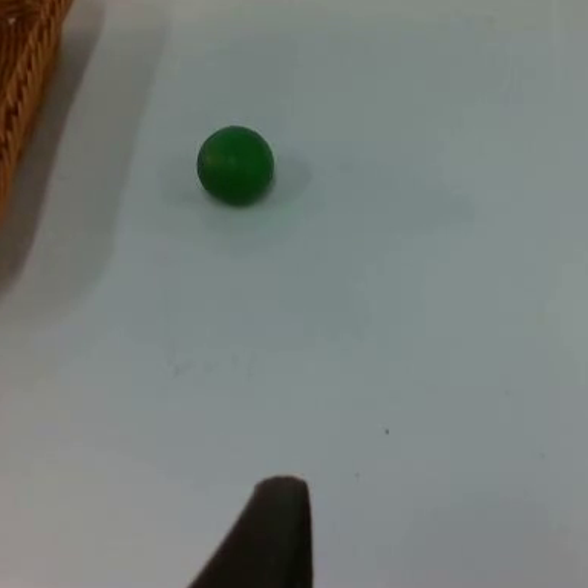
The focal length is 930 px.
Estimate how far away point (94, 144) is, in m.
0.589
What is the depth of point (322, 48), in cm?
64.5
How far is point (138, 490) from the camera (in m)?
0.432
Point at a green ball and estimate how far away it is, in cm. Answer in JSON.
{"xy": [235, 164], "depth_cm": 52.6}
